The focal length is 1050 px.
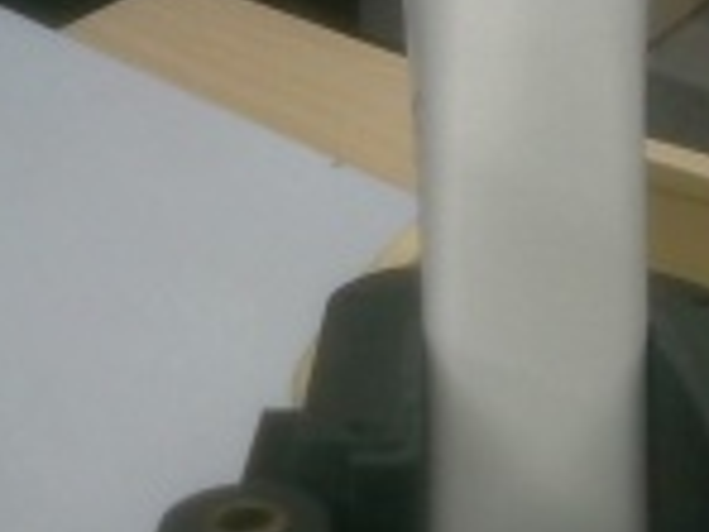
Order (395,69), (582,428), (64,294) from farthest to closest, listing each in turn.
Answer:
(395,69)
(64,294)
(582,428)

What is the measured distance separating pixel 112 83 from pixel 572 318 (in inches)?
14.06

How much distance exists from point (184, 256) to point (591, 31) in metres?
0.257

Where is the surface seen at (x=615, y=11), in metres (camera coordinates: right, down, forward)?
(0.023, -0.022, 0.089)

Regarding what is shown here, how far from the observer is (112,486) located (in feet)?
0.869

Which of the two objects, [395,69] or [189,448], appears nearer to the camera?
[189,448]

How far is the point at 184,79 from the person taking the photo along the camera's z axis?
1.482 ft

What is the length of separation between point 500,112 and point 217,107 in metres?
0.321

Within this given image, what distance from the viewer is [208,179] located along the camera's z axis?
366 millimetres

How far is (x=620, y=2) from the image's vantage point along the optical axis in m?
0.089

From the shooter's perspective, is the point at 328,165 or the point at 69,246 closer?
the point at 69,246

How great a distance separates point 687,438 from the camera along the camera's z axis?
76 millimetres

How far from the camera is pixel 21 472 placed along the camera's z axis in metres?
0.271

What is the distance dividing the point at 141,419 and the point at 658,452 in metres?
0.217

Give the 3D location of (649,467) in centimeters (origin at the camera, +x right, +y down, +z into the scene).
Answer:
(2.5, 1.7, 8.6)

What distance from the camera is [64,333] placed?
0.310 metres

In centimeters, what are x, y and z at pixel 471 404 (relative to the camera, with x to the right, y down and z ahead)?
(1.0, 1.2, 8.7)

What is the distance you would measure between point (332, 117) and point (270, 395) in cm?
17.0

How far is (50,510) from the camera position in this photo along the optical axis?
26.1 cm

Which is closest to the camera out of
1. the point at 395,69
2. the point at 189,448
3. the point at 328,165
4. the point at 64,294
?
the point at 189,448

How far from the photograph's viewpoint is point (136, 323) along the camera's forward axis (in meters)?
0.311

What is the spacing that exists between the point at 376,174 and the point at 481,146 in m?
0.303
